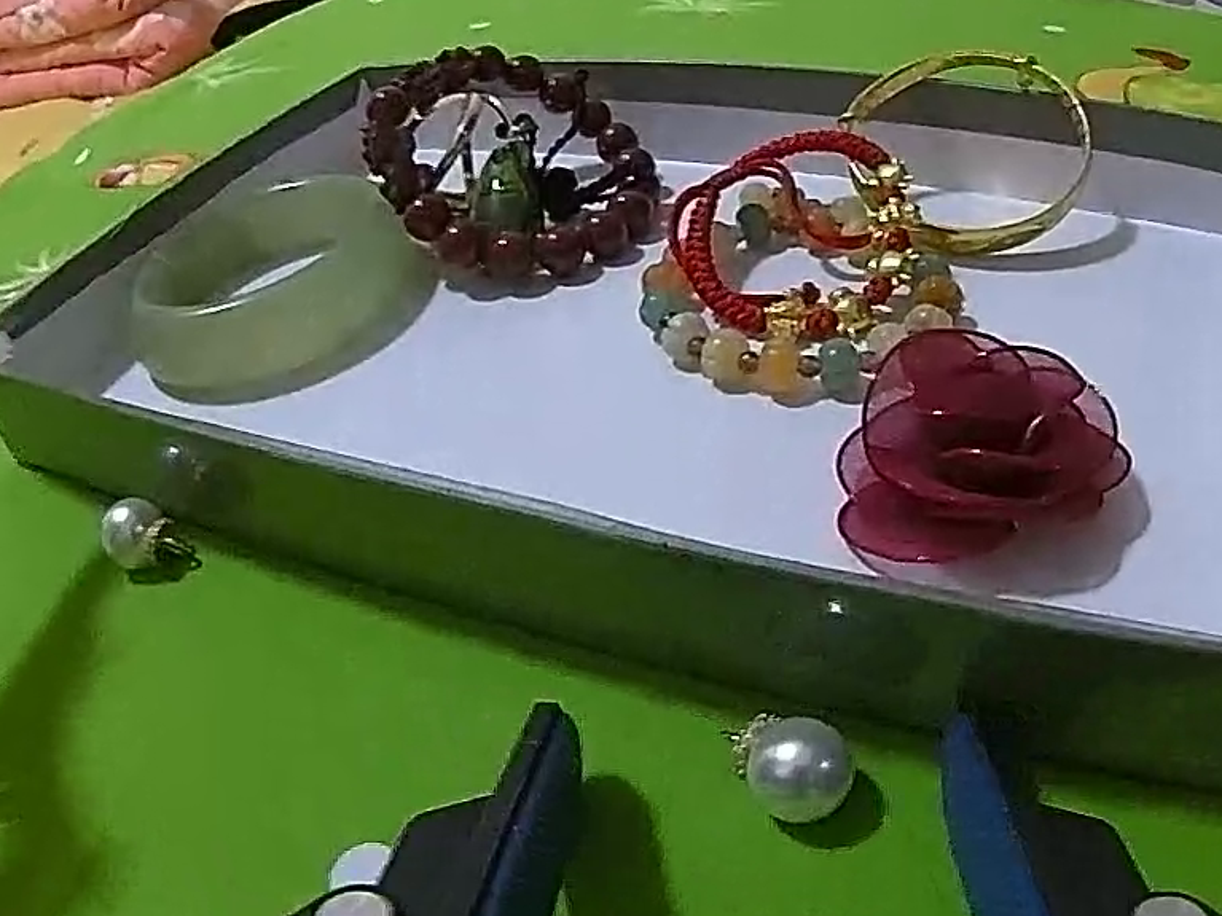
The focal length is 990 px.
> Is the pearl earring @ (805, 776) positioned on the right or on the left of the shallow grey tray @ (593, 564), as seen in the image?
right
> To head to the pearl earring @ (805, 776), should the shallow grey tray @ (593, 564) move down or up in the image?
down
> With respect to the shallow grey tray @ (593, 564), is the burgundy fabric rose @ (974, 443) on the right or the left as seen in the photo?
right
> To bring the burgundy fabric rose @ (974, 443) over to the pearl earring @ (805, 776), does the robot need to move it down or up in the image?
down
